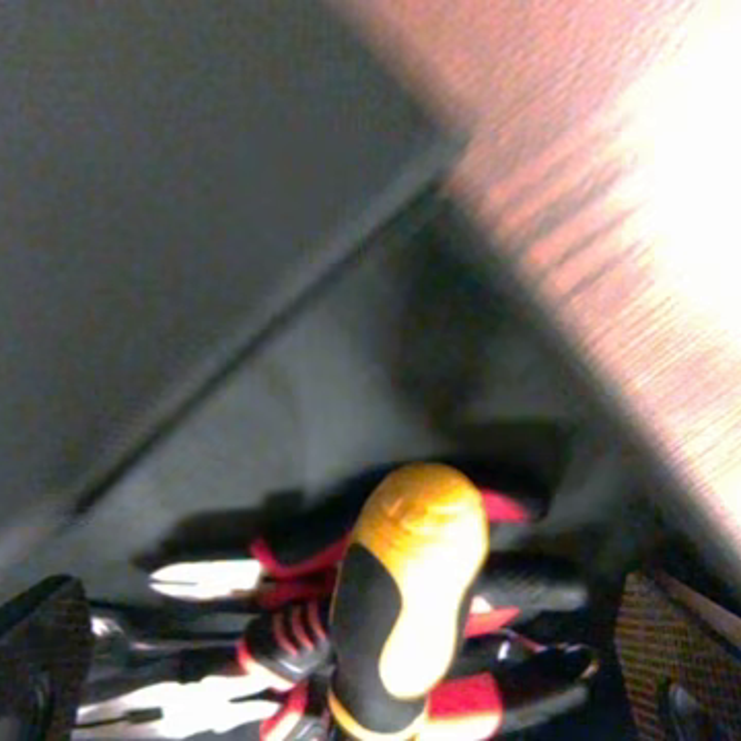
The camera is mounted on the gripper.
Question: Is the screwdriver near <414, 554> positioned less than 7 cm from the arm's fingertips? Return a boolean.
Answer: True

